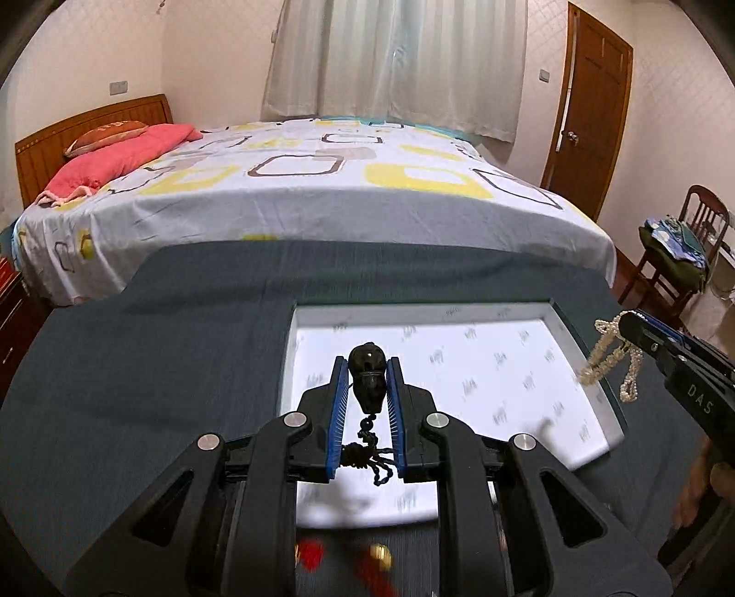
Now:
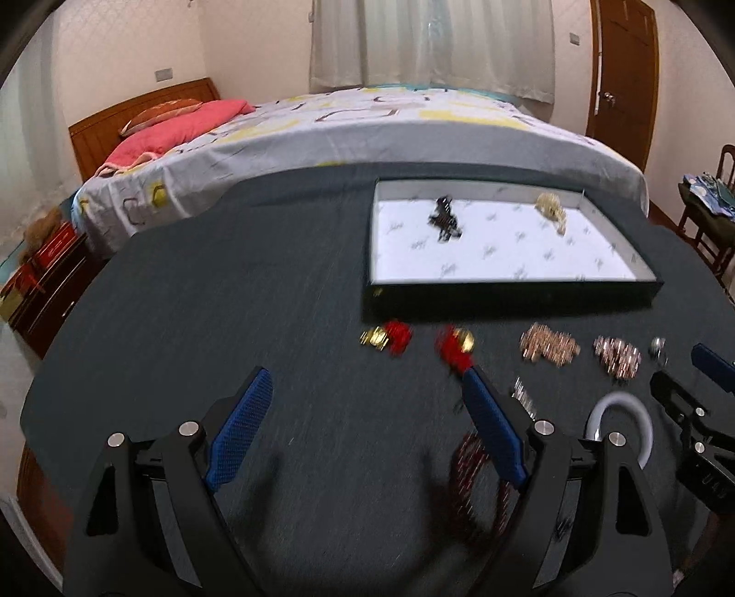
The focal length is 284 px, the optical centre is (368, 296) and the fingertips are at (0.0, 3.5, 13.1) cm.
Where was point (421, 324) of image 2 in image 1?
[335, 537]
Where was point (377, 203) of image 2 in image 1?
[294, 335]
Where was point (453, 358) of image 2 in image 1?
[369, 579]
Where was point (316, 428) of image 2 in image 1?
out of view
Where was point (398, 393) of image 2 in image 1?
out of view
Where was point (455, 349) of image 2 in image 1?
[371, 570]
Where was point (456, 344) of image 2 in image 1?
[372, 564]
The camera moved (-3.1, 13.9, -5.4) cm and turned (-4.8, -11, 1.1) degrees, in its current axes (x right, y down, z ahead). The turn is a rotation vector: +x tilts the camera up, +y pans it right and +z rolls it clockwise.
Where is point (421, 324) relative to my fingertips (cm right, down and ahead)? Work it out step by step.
In image 1: (335, 537)
Lens distortion: too large to triangulate
Estimated depth ~ 22.0 cm
Right of the camera = (x - centre x) * depth / focal length = (421 - 368) * 22.0 / 284 = 4.1 cm
Down from the camera = (y - centre y) * depth / focal length = (324 - 296) * 22.0 / 284 = 2.2 cm
Offset = (right, down, depth) - fingertips = (4.1, 2.2, 22.0) - (0.0, 3.5, 13.1) = (4.1, -1.3, 8.9) cm
Is that point where the fingertips would close? no
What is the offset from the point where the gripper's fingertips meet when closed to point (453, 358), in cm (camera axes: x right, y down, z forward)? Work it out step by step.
In image 1: (369, 579)
Lens distortion: too large to triangulate
Estimated depth ~ 18.8 cm
Right of the camera ~ 5.9 cm
Down from the camera ~ 4.3 cm
Offset = (right, down, depth) - fingertips = (5.9, 4.3, 18.8) - (0.0, 3.5, 13.1) = (5.9, 0.8, 5.7) cm
Is that point where the fingertips would close? no
